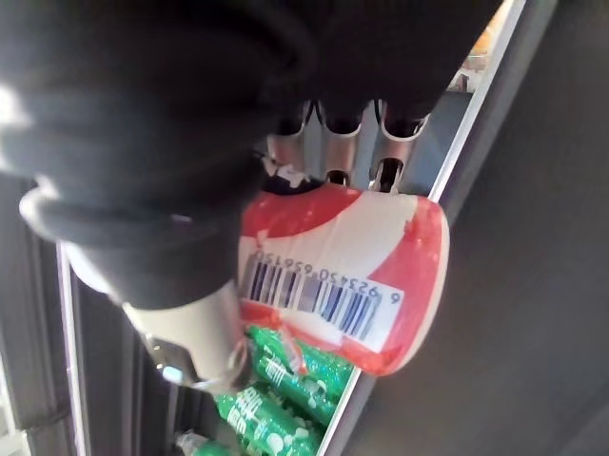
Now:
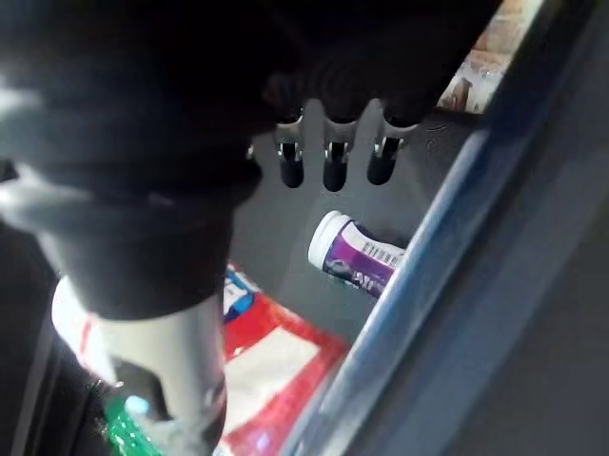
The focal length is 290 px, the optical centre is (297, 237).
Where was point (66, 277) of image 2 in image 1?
on the gripper
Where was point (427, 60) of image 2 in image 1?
on the gripper
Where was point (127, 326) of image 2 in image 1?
on the gripper
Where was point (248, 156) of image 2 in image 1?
on the gripper
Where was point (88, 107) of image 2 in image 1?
on the gripper
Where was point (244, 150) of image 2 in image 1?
on the gripper
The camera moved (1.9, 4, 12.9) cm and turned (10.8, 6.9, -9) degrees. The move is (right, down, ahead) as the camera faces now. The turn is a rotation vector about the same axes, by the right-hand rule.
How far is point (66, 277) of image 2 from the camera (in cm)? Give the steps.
Match in image 1: it moves with the camera, so can't triangulate
Depth ≈ 6.4 cm
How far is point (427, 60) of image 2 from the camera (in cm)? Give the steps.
Match in image 1: it moves with the camera, so can't triangulate
Depth ≈ 6.5 cm
